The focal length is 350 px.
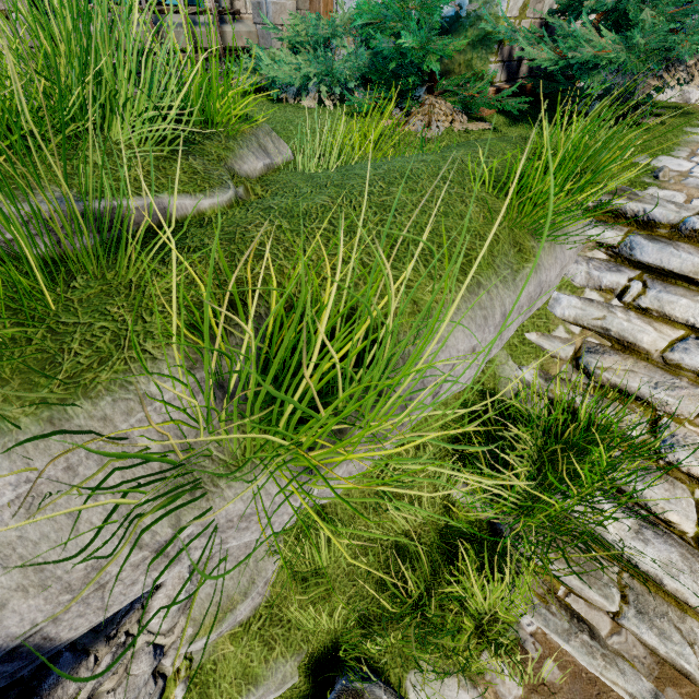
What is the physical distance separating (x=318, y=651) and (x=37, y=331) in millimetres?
2694

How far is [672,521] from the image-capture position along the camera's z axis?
7.64 feet

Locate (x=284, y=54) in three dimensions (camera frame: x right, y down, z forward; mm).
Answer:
(-792, -3599, 4258)

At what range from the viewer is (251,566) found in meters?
2.49

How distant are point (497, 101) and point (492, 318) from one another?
3265mm

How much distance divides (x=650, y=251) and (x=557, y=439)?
1.79m

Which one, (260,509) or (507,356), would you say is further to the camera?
(507,356)

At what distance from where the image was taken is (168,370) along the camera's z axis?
45.6 inches

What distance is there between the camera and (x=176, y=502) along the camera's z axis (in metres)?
1.25

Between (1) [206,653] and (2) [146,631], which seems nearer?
(2) [146,631]

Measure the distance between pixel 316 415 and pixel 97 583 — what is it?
0.92 metres

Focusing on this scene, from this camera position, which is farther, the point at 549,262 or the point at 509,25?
the point at 509,25

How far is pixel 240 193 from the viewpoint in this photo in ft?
7.22

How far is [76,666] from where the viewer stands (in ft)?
5.46

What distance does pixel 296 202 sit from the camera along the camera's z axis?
2.08 meters

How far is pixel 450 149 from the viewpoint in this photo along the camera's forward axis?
3395 millimetres

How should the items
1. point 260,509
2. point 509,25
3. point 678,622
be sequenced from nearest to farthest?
point 260,509
point 678,622
point 509,25

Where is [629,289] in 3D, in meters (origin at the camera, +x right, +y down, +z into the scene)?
(2.33, -0.49, 2.90)

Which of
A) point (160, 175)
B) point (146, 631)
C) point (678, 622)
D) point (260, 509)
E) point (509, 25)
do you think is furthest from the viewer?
point (509, 25)

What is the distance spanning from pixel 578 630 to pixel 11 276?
352cm

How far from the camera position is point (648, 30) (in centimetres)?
338

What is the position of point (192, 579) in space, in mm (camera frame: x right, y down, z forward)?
(-1002, 1470, 2234)

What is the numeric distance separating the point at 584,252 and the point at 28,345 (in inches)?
154
